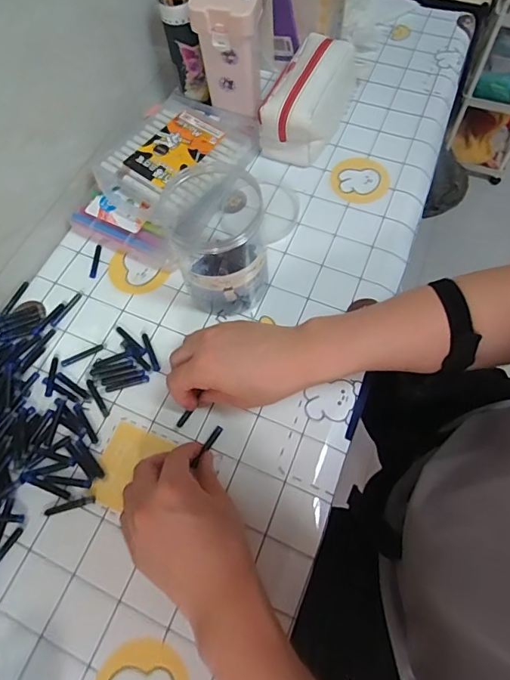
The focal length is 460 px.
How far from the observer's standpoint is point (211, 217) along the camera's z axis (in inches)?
23.17

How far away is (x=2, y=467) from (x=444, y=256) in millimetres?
1665

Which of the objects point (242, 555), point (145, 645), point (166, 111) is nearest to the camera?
point (242, 555)

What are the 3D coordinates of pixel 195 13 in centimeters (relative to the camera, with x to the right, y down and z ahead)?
(-7.3, -39.7, 50.6)

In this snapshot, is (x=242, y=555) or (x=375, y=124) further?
(x=375, y=124)

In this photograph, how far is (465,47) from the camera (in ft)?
2.34

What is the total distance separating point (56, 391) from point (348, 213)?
1.350 ft

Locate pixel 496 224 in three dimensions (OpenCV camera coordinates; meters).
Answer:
(0.905, -0.438, 1.663)

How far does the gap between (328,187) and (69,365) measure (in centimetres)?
39.8

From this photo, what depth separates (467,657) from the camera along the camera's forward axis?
1.148ft

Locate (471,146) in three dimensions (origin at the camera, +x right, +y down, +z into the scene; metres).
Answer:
(0.758, -0.677, 1.510)

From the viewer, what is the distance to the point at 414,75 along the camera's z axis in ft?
2.26

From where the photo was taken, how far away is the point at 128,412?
1.646 feet

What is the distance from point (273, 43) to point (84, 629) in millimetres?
753

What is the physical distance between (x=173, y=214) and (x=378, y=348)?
0.971ft

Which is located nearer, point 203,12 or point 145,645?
point 145,645

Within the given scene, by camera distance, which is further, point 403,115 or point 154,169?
point 403,115

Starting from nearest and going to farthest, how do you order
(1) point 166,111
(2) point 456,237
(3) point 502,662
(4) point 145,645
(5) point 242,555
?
(3) point 502,662
(5) point 242,555
(4) point 145,645
(1) point 166,111
(2) point 456,237

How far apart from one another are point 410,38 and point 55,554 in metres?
0.89

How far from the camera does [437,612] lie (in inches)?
15.85

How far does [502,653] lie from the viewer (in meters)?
0.31

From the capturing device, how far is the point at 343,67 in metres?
0.62

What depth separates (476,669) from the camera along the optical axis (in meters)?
0.34
